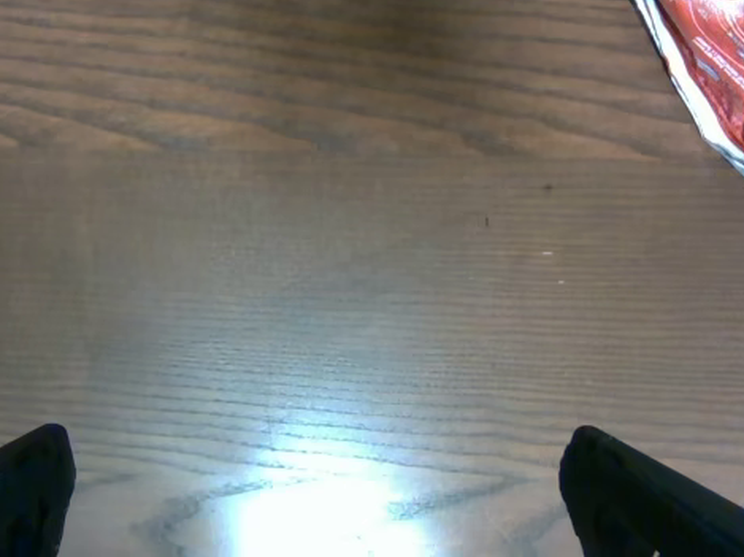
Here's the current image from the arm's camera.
gripper-frame in-plane end effector move to the orange-red chocolate snack wrapper ... right 22.6 cm; up 5.1 cm
forward gap from the fingertips along the approach axis to the orange-red chocolate snack wrapper ... 22.1 cm
